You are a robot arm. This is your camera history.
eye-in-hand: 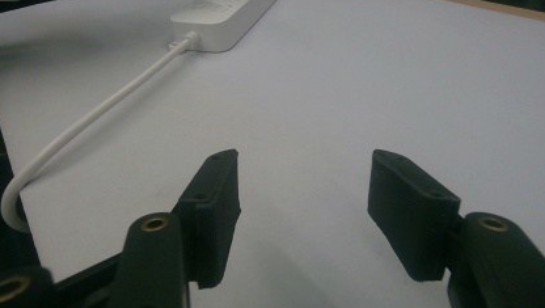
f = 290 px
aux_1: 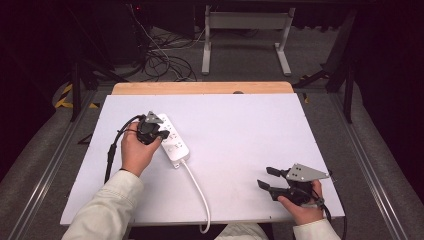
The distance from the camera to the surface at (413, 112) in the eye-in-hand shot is 22.0 centimetres.
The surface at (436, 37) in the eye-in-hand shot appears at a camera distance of 30.9 centimetres.
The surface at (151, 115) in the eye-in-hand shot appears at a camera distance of 23.1 centimetres.
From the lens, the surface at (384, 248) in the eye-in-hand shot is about 14.4 centimetres away.
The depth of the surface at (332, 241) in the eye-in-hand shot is 14.7 centimetres.
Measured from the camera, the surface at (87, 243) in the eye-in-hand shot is 15.2 centimetres away.
